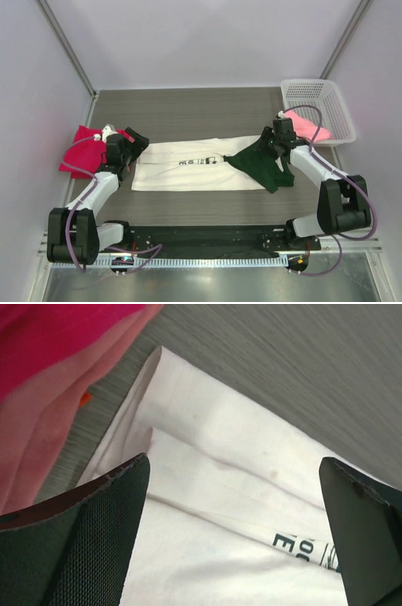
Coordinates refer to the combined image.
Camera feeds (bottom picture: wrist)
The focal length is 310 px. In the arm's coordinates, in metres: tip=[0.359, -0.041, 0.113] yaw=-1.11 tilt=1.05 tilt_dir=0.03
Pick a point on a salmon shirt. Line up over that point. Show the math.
Salmon shirt: pixel (39, 446)
Where the gripper would land: (169, 454)
Error right in the image ≈ -0.077 m
Error up in the image ≈ 0.007 m
Image right, in the arm's axes = (cos(yaw), sin(yaw)) = (cos(-1.11), sin(-1.11)) = (0.445, -0.896)
Image up, in the arm's axes = (-sin(yaw), cos(yaw)) = (0.896, 0.445)
Move = error right × image right + error up × image up = -0.077 × (0.445, -0.896) + 0.007 × (0.896, 0.445) = (-0.028, 0.072) m
Target = tip + move = (0.359, -0.041) + (-0.028, 0.072) = (0.331, 0.031) m
Length of the move = √((-0.028)² + 0.072²) = 0.077 m
Lined up before moving (within 0.02 m)? 0.077 ≥ 0.02, so no
